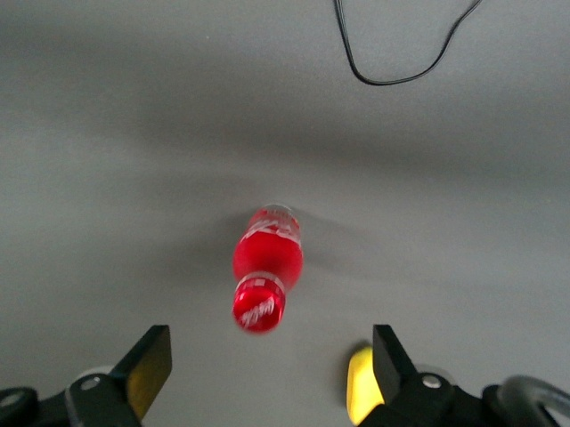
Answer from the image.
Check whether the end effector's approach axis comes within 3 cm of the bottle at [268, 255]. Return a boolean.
true
